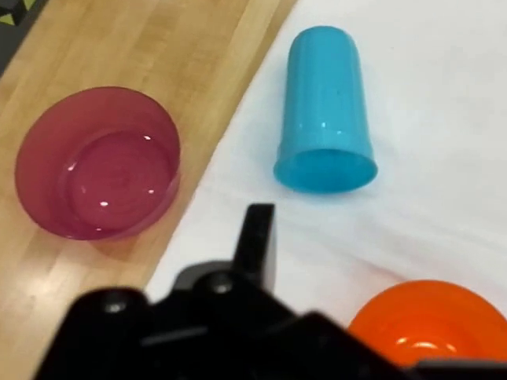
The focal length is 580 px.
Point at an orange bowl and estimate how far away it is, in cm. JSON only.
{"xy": [438, 316], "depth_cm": 38.8}
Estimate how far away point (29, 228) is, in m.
0.47
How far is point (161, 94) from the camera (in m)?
0.51
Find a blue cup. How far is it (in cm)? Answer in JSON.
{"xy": [327, 104], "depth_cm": 41.7}
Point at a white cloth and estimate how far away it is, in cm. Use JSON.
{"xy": [505, 64], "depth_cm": 49.9}
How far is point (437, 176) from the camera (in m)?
0.46
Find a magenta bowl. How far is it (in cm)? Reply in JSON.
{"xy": [100, 167], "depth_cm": 48.3}
